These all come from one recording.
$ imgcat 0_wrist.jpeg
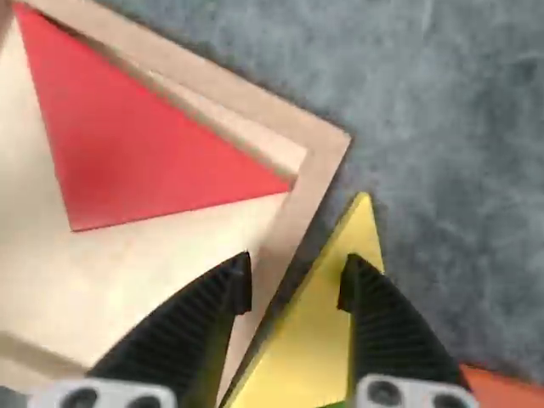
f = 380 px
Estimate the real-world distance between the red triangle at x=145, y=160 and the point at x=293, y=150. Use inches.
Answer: 2
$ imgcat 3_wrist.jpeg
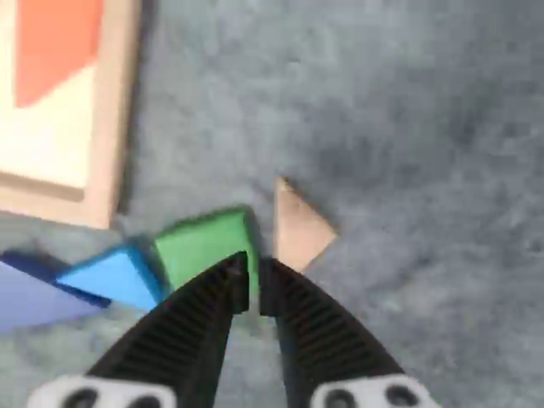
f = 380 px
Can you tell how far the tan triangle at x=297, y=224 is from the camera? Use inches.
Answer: 6
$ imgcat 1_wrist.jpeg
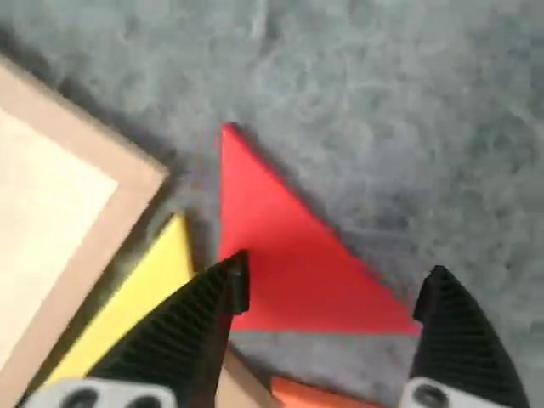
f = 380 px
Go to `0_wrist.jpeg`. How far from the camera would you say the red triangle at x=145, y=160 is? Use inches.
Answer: 5
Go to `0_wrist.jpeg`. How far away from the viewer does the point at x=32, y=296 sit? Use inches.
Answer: 5
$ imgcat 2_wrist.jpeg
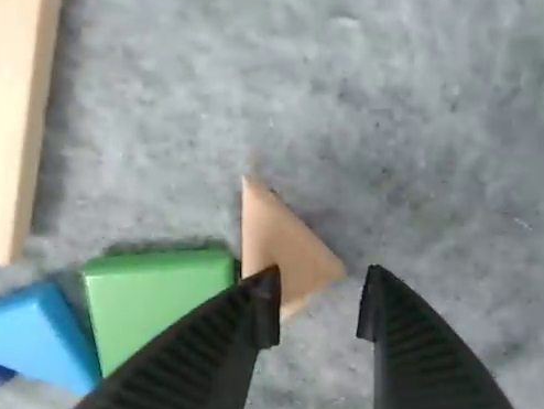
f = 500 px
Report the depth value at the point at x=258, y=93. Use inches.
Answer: 4
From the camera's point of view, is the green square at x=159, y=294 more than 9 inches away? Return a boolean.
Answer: false
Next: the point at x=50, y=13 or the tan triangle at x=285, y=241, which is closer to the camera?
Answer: point at x=50, y=13
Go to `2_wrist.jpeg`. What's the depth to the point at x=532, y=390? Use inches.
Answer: 6
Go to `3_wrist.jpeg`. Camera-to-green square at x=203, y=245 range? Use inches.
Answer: 6
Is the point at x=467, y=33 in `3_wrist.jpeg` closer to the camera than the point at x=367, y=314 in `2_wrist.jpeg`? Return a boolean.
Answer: false
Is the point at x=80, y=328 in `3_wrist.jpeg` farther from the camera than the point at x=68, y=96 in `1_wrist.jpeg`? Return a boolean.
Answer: true
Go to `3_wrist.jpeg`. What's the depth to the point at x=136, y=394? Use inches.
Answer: 3
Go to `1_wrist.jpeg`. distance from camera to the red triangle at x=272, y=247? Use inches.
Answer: 5
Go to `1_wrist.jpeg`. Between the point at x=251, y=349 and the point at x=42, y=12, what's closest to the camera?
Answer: point at x=42, y=12
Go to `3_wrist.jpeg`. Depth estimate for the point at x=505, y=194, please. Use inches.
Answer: 6
